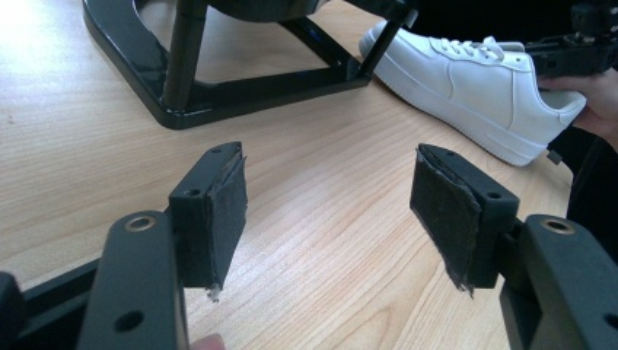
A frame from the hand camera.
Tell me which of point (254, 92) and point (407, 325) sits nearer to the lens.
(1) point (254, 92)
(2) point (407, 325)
(2) point (407, 325)
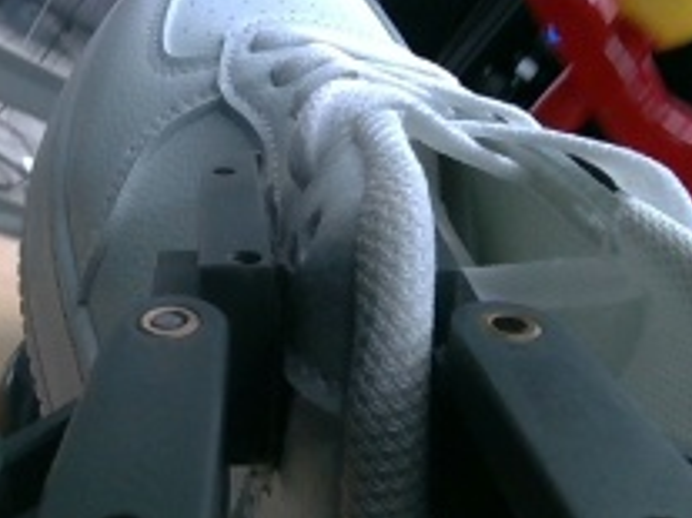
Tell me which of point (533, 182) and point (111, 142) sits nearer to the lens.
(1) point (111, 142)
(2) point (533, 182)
(2) point (533, 182)
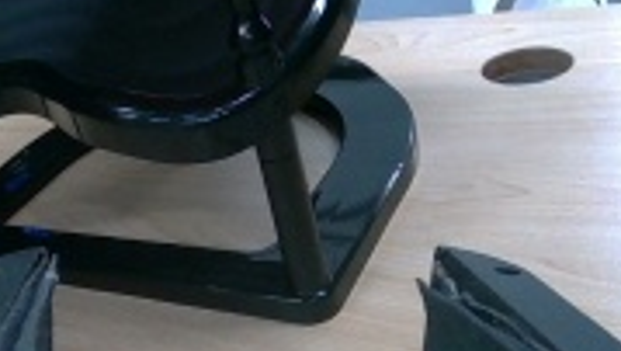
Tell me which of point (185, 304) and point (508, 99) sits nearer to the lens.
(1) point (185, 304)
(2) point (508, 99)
(1) point (185, 304)
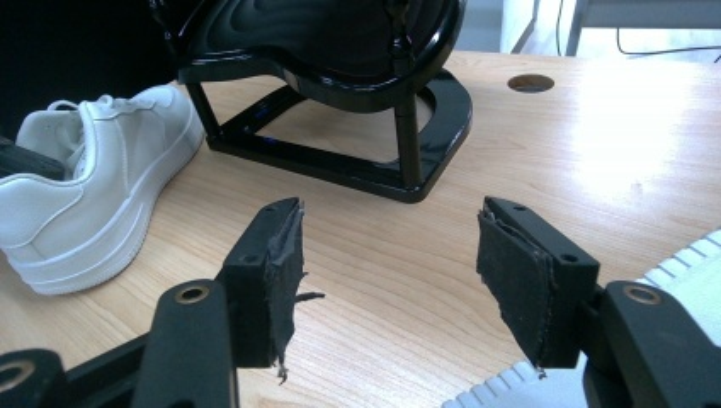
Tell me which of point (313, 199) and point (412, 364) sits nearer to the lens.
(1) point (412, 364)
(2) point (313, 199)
(1) point (412, 364)
